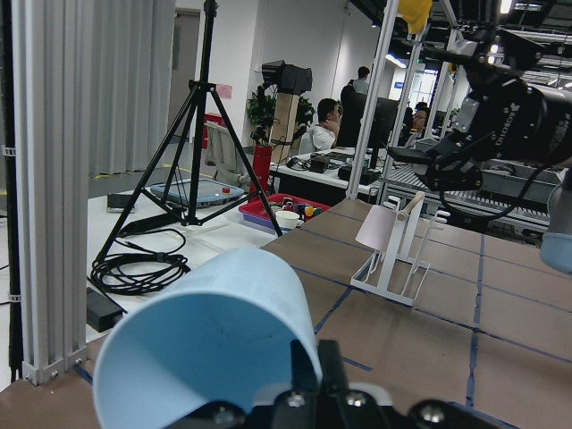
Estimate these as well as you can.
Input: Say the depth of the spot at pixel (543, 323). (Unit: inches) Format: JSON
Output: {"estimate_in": 32.6}
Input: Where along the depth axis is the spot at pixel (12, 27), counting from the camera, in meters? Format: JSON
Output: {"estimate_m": 0.359}
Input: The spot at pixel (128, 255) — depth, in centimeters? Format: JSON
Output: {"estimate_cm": 95.3}
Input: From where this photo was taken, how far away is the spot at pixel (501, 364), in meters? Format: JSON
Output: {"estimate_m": 0.668}
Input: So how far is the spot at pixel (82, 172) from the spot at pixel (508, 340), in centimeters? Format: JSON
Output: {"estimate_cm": 73.3}
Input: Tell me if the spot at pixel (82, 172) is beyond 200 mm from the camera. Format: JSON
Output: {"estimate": true}
